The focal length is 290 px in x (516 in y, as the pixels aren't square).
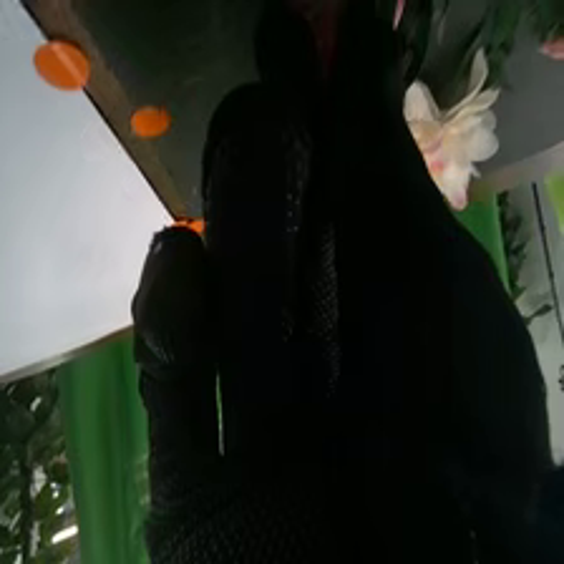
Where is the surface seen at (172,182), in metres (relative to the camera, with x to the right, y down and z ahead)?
(-0.059, -0.029, 0.148)

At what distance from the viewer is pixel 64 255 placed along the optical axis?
0.168 meters

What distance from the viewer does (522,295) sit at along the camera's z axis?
2.502 metres

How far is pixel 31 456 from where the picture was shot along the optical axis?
2.370 meters

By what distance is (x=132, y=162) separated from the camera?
12.7 cm

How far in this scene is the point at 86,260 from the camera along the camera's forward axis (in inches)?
7.24

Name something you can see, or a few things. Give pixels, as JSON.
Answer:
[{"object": "pale blossom", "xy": [454, 132]}]

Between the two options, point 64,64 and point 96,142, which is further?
point 96,142

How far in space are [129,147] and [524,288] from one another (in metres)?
3.212

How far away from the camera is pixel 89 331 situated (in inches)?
12.54

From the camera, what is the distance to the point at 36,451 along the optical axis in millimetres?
2380

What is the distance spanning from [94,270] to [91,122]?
0.116 meters

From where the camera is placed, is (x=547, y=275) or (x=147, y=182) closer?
(x=147, y=182)

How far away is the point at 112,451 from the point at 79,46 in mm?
1431

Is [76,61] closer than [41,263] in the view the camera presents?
Yes

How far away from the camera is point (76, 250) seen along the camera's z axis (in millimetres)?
169

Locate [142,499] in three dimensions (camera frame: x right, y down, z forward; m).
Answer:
(-0.627, 0.544, 1.243)
